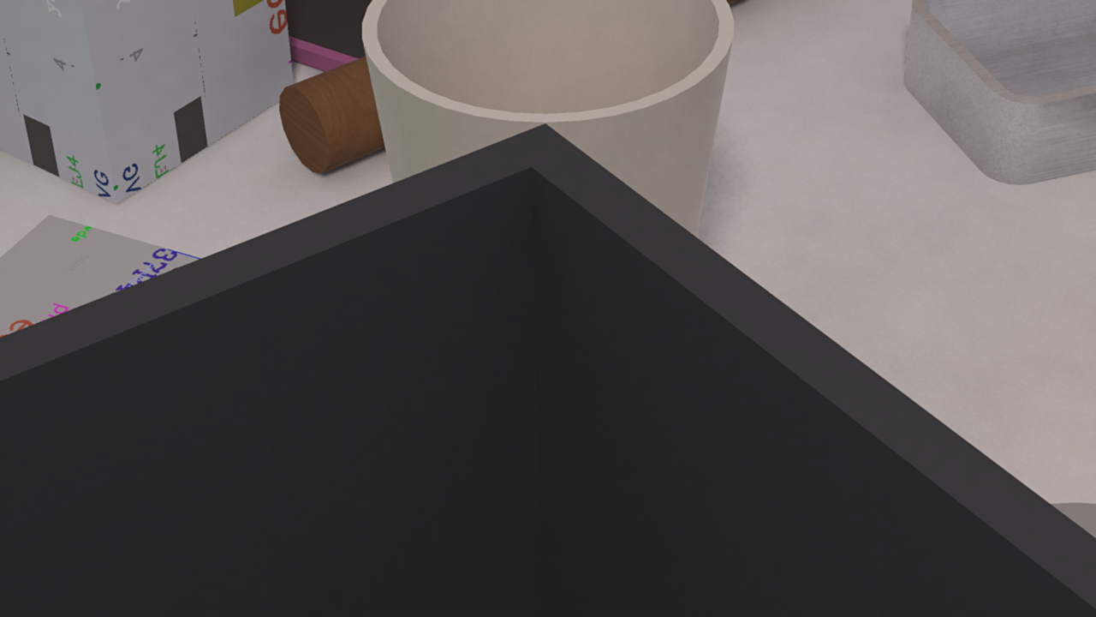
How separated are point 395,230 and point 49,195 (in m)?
0.33

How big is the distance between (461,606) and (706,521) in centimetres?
5.2

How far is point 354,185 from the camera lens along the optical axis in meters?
0.54

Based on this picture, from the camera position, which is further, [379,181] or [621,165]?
[379,181]

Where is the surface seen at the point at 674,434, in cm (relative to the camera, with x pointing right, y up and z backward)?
(1.5, -1.5, -23.7)

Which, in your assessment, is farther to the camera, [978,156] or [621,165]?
[978,156]

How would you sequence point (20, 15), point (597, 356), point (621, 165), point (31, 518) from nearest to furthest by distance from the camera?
point (31, 518) → point (597, 356) → point (621, 165) → point (20, 15)

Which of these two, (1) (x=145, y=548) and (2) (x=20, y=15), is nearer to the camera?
(1) (x=145, y=548)

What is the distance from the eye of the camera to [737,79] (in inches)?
22.92

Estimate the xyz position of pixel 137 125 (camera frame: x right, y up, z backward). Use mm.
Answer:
(-108, 48, -530)

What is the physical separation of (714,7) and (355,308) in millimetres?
196

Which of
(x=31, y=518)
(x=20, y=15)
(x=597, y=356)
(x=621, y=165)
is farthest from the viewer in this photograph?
(x=20, y=15)

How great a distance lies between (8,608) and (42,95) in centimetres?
32.2

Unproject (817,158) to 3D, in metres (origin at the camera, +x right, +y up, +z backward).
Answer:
(0.074, 0.041, -0.549)

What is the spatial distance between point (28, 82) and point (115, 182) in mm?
35

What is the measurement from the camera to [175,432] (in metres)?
0.23

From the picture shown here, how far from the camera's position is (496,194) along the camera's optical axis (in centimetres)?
24.1

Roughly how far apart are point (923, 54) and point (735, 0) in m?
0.07

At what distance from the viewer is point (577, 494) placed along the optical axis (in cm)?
26.5

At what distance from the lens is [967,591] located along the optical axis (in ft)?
0.65

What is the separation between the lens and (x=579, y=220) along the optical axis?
0.24 metres

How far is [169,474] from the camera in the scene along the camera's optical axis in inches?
9.14

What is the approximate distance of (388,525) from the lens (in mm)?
260
